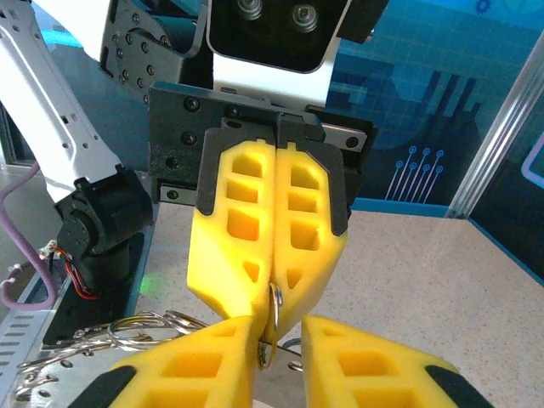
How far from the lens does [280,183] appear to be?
0.377 feet

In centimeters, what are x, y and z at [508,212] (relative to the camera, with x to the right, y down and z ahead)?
(53.1, 1.0, 74.2)

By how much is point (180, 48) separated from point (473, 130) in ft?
2.492

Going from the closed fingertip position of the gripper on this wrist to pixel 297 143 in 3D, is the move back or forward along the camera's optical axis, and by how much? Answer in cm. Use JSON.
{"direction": "forward", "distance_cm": 3.4}

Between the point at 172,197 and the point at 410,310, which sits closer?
the point at 172,197

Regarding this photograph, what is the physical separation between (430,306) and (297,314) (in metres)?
0.485

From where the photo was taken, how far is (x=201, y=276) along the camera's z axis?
10.6 cm

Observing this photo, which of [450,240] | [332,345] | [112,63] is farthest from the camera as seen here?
[450,240]

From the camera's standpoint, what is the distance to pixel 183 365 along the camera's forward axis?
0.072 metres

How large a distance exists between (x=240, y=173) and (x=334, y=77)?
60.1 centimetres

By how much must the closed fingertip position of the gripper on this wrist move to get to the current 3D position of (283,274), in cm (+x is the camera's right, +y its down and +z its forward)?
(0.2, -1.5, 0.4)

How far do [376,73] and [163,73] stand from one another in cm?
56.1

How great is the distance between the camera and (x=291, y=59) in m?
0.128

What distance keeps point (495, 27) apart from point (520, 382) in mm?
630

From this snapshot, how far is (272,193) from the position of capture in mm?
110

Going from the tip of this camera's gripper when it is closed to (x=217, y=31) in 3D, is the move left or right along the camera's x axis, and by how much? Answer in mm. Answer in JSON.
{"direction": "left", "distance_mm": 22}

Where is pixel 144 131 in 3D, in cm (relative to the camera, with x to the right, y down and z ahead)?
(-25.1, -14.8, 64.5)

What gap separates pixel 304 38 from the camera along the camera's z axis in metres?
0.120

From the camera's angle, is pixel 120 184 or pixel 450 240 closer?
pixel 120 184

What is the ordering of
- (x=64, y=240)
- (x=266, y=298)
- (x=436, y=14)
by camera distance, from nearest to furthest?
(x=266, y=298) → (x=64, y=240) → (x=436, y=14)

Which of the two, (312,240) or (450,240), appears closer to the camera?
(312,240)

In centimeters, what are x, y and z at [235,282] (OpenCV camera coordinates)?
(-1.0, 2.1, 9.3)

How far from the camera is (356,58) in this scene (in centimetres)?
63.9

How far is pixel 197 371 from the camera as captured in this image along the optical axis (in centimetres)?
7.2

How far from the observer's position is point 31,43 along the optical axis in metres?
0.300

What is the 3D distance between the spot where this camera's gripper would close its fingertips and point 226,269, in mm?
23

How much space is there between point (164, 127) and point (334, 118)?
0.076 metres
